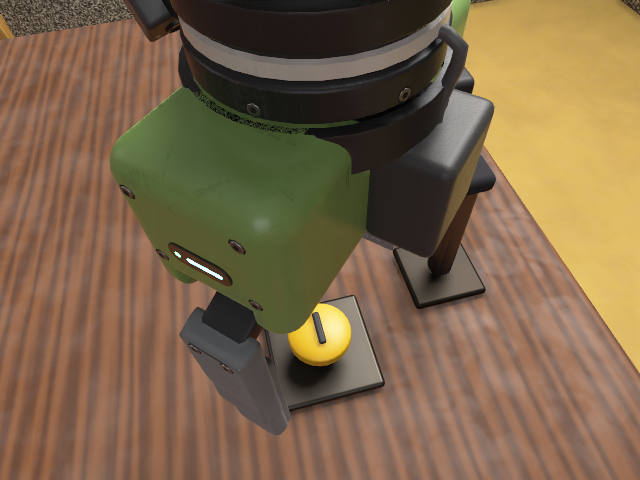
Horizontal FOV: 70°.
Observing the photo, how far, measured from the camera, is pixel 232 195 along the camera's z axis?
0.088 m

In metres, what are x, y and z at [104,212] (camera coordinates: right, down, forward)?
(-0.240, -0.031, 0.512)

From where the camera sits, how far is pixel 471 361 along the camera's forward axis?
1.304 ft

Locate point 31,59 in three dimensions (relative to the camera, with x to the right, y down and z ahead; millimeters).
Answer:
(-438, -274, 699)

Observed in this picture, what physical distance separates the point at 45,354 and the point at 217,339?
36.3cm

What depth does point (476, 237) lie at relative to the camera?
47.5cm

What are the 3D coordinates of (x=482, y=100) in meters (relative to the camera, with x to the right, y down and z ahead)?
(0.041, -0.036, 0.118)

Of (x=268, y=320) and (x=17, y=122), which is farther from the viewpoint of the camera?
(x=17, y=122)

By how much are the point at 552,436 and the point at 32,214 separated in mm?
556

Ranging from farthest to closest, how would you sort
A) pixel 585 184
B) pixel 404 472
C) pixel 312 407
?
pixel 585 184
pixel 312 407
pixel 404 472

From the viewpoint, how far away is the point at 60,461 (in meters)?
0.361

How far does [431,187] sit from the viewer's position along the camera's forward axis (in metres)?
0.108

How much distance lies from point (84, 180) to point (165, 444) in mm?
331

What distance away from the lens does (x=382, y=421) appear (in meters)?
0.371

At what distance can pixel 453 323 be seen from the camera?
0.419m

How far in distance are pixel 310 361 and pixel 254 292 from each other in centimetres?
26.9

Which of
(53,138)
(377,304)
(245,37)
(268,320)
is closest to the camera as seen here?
(245,37)

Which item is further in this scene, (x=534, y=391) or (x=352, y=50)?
(x=534, y=391)

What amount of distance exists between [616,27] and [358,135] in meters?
2.499

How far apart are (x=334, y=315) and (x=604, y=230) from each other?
51.75 inches

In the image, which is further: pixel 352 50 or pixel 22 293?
pixel 22 293

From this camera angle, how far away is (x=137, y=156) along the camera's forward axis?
95mm

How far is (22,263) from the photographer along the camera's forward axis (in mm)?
475
